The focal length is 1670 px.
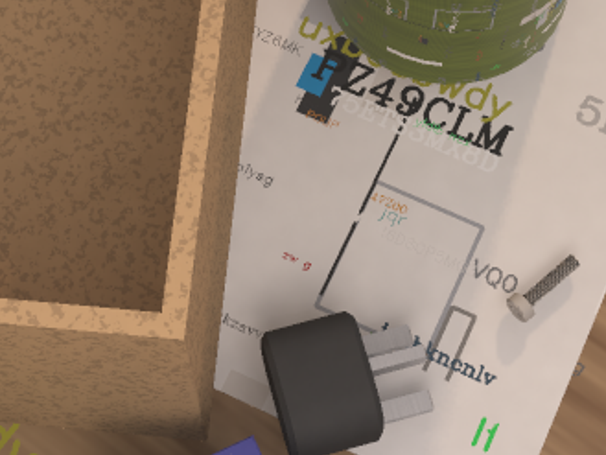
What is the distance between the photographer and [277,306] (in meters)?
0.549

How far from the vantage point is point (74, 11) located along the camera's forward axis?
1.905 ft

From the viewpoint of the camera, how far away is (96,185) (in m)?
0.559

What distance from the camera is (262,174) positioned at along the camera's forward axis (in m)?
0.564

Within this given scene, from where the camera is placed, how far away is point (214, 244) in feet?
1.612

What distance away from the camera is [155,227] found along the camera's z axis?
0.555m

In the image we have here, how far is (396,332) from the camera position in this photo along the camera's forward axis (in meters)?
0.536
